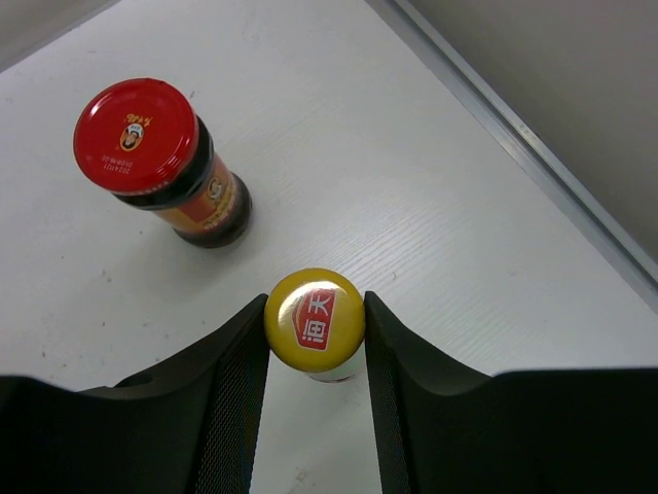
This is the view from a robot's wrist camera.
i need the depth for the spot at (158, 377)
3.0 in.
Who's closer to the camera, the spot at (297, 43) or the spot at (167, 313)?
The spot at (167, 313).
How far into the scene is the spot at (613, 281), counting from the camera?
12.2 in.
